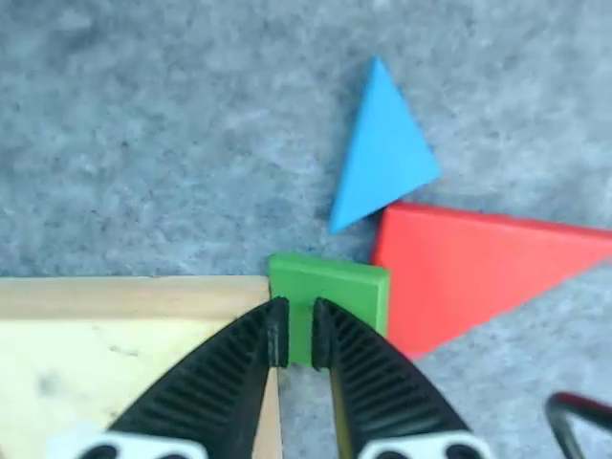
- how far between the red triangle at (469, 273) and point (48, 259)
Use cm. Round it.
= 13
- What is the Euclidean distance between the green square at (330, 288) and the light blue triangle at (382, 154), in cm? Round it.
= 4
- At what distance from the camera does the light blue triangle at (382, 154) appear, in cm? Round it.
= 11
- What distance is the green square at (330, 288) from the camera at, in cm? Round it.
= 12
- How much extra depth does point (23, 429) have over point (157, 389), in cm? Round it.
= 8
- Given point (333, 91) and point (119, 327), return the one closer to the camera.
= point (333, 91)
